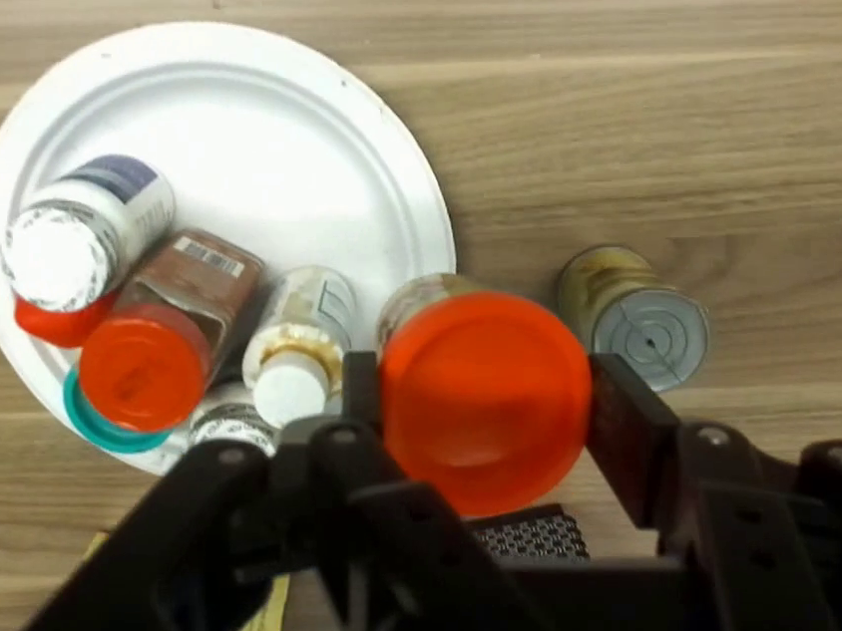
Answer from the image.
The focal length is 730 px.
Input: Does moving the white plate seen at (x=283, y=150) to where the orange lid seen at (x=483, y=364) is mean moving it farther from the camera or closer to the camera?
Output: closer
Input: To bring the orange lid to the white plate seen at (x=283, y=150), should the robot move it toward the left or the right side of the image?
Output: left
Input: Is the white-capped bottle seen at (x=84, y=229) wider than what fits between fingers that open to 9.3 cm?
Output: no
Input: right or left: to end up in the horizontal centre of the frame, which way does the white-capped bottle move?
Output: right
